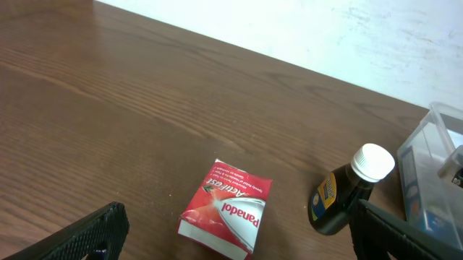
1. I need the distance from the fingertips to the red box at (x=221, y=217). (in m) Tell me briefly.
Roughly 0.131 m.
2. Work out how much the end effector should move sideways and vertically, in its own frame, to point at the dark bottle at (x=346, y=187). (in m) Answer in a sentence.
It's 0.108 m right and 0.075 m down in the gripper's frame.
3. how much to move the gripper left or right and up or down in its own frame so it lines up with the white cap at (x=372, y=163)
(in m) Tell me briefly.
It's 0.121 m right and 0.043 m down.
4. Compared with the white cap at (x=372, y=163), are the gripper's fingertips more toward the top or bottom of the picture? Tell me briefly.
The gripper's fingertips are nearer the bottom of the picture than the white cap at (x=372, y=163).
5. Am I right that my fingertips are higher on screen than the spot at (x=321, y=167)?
No.
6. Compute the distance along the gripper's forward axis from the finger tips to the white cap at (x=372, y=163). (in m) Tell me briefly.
Approx. 0.099 m.
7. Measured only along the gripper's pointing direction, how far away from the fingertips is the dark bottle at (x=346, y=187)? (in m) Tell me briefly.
Around 0.106 m forward.
